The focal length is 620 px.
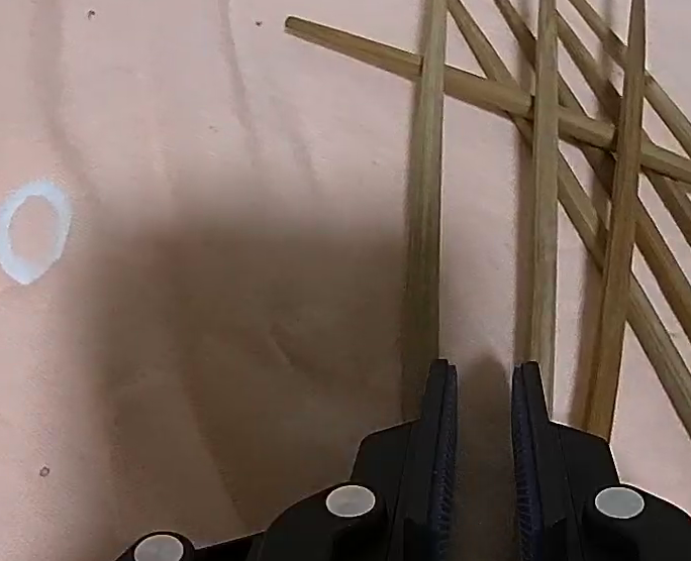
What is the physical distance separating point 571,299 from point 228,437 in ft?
0.30

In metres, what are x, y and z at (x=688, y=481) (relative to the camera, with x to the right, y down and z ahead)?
(0.080, 0.051, 0.128)

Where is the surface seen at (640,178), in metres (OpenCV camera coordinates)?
(0.094, -0.032, 0.181)

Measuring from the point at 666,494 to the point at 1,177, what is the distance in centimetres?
19.2

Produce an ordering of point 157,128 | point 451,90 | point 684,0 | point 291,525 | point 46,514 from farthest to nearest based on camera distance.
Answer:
point 684,0 → point 451,90 → point 157,128 → point 46,514 → point 291,525

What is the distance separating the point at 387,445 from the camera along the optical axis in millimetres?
99

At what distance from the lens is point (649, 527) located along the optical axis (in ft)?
0.23

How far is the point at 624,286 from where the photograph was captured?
0.502ft

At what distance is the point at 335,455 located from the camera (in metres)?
0.13

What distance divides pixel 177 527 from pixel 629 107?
0.606 ft

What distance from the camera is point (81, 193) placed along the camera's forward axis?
157mm

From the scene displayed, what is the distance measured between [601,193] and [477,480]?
0.10m

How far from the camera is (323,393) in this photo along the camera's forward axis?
0.445 ft

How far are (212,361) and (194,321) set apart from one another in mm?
11

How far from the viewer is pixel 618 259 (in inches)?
6.19

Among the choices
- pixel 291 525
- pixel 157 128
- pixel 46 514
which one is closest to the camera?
pixel 291 525

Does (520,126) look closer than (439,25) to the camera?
Yes

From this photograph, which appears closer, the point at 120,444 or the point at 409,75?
the point at 120,444

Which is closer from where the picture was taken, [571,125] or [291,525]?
[291,525]

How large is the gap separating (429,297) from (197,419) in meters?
0.06

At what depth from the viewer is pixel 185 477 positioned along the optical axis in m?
0.12

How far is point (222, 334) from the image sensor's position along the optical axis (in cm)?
14.0

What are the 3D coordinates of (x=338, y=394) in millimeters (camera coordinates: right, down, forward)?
(-2, 25, 136)
